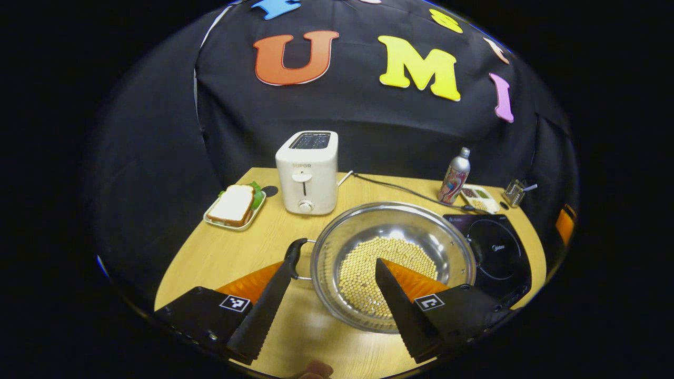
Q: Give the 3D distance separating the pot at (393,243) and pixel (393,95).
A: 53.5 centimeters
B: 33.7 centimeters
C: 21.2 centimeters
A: A
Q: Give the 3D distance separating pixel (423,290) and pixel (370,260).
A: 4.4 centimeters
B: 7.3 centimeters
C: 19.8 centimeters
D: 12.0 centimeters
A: C
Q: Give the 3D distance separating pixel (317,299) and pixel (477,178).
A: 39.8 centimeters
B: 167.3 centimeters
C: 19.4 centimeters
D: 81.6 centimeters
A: D
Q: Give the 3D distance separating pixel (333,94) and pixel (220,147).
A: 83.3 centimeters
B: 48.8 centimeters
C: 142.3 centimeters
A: B
